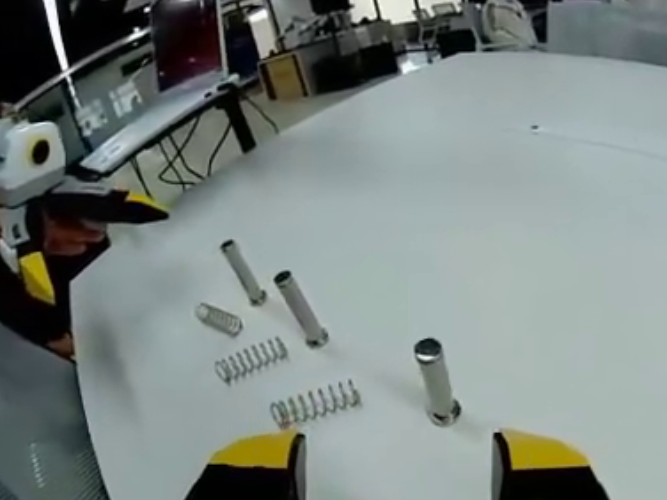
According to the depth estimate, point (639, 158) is 11.9 inches from the camera.
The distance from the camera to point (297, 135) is 27.8 inches.
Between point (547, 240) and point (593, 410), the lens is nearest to point (593, 410).
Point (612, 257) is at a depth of 8.4 inches.
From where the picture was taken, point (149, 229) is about 22.7 inches away.
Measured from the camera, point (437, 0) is 185.9 inches away.
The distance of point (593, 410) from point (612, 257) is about 5.0 inches.
